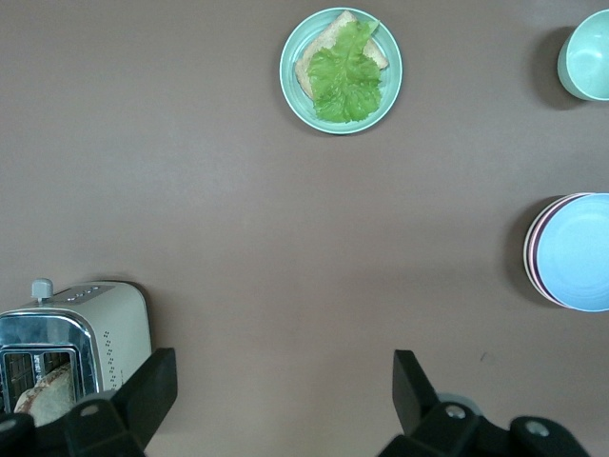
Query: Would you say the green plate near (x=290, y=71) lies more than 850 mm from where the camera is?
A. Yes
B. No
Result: B. No
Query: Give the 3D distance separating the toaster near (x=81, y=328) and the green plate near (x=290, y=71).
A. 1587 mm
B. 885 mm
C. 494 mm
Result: C. 494 mm
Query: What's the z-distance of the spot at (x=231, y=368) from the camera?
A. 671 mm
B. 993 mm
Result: A. 671 mm
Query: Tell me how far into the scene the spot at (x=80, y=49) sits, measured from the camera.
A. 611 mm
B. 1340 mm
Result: A. 611 mm
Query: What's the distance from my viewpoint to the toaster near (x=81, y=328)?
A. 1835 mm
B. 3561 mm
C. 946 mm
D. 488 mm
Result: D. 488 mm
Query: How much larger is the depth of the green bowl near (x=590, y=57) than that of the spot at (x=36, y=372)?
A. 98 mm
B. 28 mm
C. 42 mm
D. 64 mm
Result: A. 98 mm
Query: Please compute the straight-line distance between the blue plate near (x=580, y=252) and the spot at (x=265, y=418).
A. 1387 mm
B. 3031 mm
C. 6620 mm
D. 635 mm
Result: D. 635 mm
